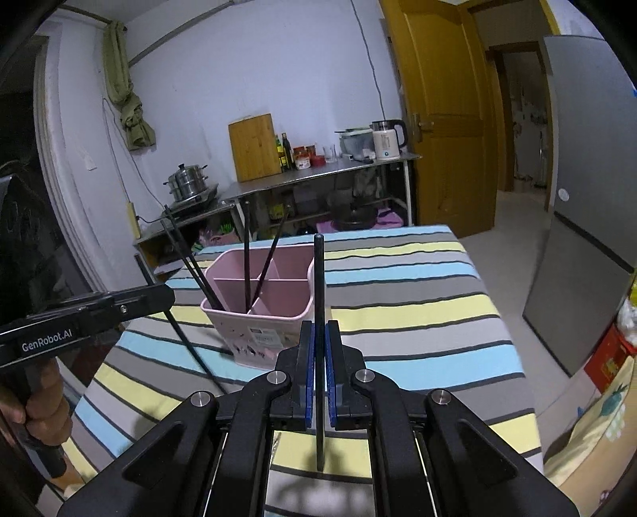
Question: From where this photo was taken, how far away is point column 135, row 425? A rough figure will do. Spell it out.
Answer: twenty-four centimetres

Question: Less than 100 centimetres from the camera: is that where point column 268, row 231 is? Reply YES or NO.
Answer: NO

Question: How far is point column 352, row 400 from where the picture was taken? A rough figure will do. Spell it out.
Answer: seven centimetres

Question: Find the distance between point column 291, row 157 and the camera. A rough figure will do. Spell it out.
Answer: one hundred fifty-six centimetres

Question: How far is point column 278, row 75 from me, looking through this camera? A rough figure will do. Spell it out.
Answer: one hundred twenty-nine centimetres

